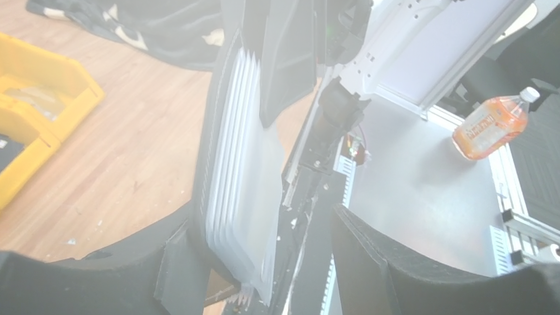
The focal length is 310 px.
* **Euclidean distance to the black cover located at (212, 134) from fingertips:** 5.2 centimetres
